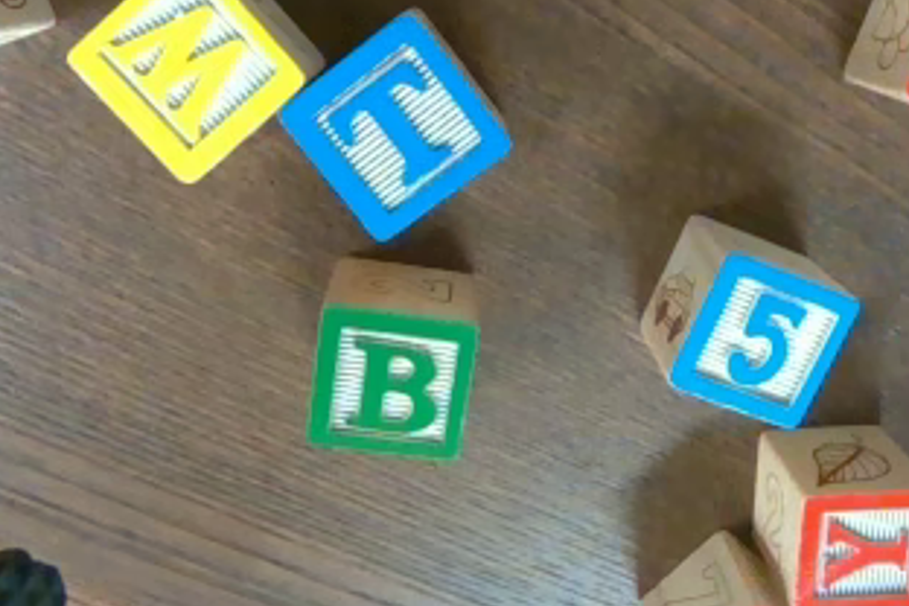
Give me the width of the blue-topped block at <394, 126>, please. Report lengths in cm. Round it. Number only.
3
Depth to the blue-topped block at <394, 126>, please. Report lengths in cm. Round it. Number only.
17
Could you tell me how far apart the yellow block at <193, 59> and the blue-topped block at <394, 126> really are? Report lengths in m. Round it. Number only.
0.04
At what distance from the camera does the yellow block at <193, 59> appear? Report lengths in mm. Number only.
163
